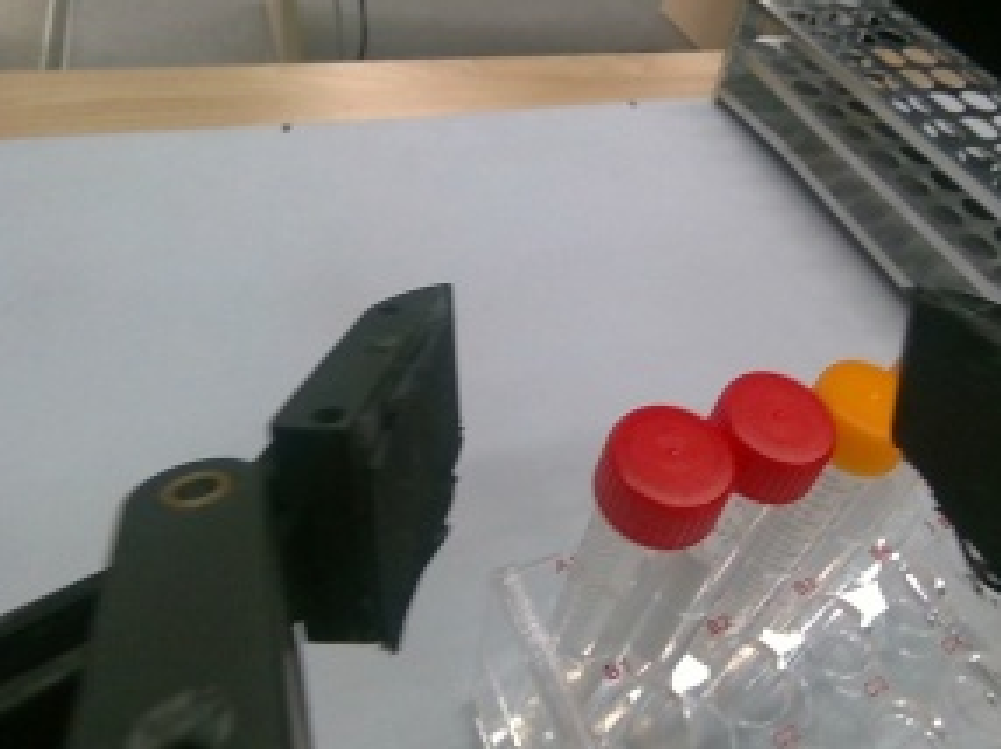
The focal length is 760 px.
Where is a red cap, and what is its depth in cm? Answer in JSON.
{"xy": [666, 474], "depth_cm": 11.4}
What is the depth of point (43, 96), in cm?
39.1
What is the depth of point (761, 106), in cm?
44.6
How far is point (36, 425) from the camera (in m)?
0.237
